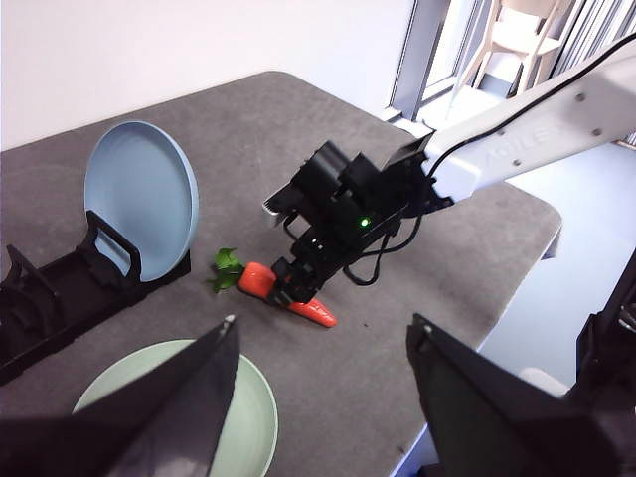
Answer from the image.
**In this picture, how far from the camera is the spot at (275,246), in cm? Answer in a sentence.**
The spot at (275,246) is at a depth of 69.3cm.

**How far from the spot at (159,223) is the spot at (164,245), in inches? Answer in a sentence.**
Going straight from the spot at (164,245) to the spot at (159,223) covers 1.2in.

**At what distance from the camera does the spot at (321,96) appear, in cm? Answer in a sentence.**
From where the picture was taken, the spot at (321,96) is about 111.6cm away.

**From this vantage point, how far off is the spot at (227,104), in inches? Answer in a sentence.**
Looking through the camera, the spot at (227,104) is about 39.8in away.

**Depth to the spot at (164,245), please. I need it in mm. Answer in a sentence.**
The distance between the lens and the spot at (164,245) is 559mm.

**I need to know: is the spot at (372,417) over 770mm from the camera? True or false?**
false

